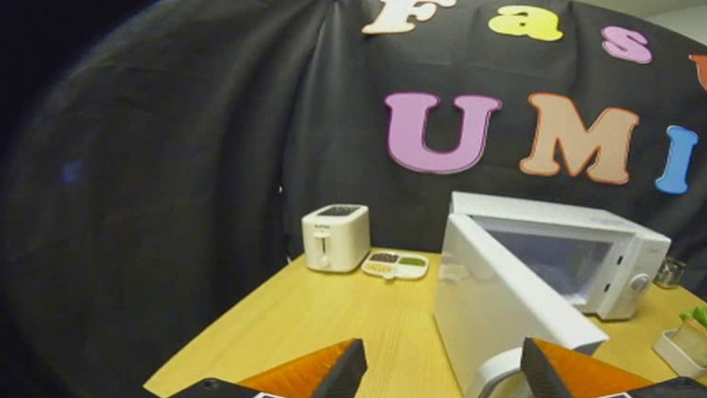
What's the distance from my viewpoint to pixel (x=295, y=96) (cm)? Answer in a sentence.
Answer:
Pixel (x=295, y=96) is at a depth of 86.1 centimeters.
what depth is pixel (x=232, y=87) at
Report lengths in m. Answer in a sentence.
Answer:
The camera is separated from pixel (x=232, y=87) by 0.702 meters.
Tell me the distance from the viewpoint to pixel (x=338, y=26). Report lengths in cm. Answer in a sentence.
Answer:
Along the camera's viewing axis, pixel (x=338, y=26) is 78.0 centimeters out.
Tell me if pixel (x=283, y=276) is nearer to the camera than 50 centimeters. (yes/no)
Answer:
no
